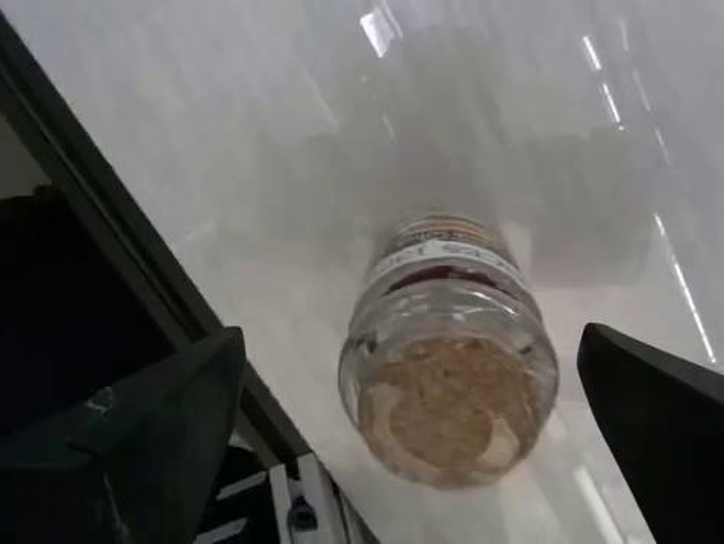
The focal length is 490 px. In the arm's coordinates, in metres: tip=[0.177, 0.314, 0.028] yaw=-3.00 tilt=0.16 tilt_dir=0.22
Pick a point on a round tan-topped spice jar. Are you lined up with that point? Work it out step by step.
Round tan-topped spice jar: pixel (447, 368)
Where the gripper would land: (422, 351)
Gap right in the picture ≈ 0.006 m
Gap up in the picture ≈ 0.013 m (measured parallel to the ground, though from here the point appears below the landing spot)
Picture right, in the arm's axes = (cos(yaw), sin(yaw)) = (cos(-3.00), sin(-3.00)) = (-0.990, -0.141)
Picture up, in the arm's axes = (-sin(yaw), cos(yaw)) = (0.141, -0.990)
Move = gap right × picture right + gap up × picture up = 0.006 × (-0.990, -0.141) + 0.013 × (0.141, -0.990) = (-0.004, -0.014) m
Target = tip + move = (0.177, 0.314) + (-0.004, -0.014) = (0.173, 0.300) m
Distance to move = √((-0.004)² + (-0.014)²) = 0.015 m
Lined up (within 0.02 m)? 0.015 < 0.02, so yes
